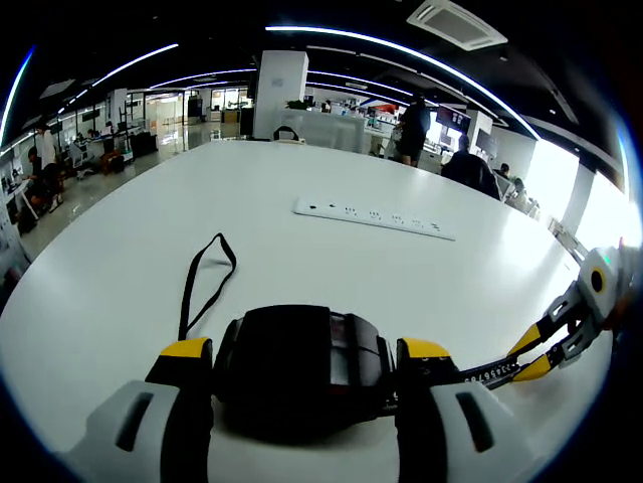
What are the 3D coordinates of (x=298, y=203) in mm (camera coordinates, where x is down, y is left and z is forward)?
(-65, 24, 336)

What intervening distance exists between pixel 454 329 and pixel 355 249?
15.3 centimetres

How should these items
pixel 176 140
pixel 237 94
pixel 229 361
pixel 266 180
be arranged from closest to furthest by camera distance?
pixel 229 361 → pixel 266 180 → pixel 176 140 → pixel 237 94

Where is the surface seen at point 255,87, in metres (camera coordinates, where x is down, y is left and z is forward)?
(-3.759, 1.398, 3.909)

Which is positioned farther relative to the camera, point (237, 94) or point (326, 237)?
point (237, 94)

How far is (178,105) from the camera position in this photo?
12.957 feet

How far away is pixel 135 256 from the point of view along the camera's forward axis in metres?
0.185

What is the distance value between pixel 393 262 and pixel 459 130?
11.832 ft

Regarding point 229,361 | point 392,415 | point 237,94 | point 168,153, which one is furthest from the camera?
point 237,94

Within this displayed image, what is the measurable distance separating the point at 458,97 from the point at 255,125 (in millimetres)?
5309

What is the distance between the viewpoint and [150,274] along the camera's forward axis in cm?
17.1

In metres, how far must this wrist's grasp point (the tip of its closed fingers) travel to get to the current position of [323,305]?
0.067

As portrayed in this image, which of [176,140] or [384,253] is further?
[176,140]

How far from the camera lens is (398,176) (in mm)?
611

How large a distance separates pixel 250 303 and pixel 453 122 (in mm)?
3755

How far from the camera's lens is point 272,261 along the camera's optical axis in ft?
0.719

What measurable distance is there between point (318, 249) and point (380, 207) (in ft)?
0.613

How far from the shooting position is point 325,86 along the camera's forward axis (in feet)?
15.568

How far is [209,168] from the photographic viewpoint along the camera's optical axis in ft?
1.472

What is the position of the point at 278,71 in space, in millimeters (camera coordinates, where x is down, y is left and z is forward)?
(-3926, 804, 3604)

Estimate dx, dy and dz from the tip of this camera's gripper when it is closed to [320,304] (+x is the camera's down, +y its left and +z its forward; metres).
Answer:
(-0.005, -0.003, 0.067)

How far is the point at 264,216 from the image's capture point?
290 millimetres

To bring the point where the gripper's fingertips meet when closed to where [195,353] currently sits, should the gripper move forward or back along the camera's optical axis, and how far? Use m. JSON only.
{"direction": "back", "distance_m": 0.038}

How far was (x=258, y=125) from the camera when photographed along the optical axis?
4.236 metres

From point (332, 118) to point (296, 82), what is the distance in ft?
14.060

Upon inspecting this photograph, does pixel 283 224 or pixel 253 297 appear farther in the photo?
pixel 283 224

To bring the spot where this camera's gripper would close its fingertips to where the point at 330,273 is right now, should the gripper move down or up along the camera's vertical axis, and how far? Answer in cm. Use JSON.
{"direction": "up", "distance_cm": 2.9}
